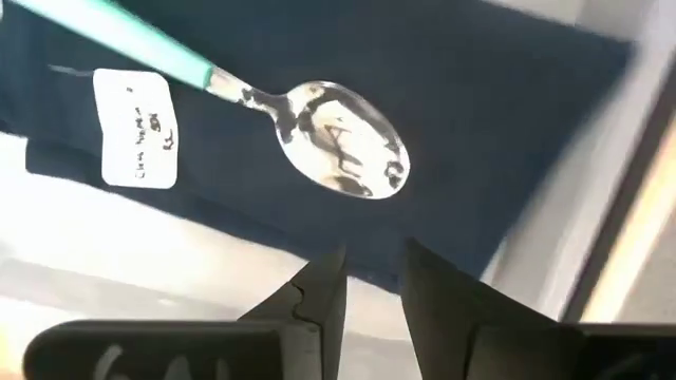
Sorting the image centre and the turquoise handle by x ascending, which comes first, the object or the centre? The object.
If the gripper shifted slightly right, as seen from its camera, would its distance to the turquoise handle become smaller or larger? Larger.
On a round trip from its current spot to the white tag seen at (134, 106) and back, does the gripper's outbound leg head left in the camera view? Yes.
If each object's y is its pixel distance from the top edge of the image, which is nearer zero, the white tag seen at (134, 106) or the turquoise handle? The turquoise handle.
